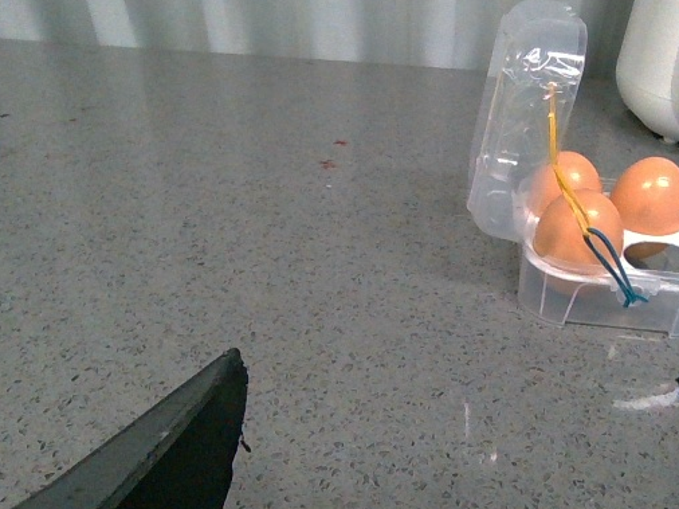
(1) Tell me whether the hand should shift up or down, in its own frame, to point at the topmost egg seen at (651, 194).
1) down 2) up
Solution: 1
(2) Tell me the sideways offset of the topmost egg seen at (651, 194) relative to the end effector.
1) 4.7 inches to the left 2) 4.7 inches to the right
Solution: 2
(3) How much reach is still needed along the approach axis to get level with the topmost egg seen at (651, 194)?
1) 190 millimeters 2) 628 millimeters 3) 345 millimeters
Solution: 1
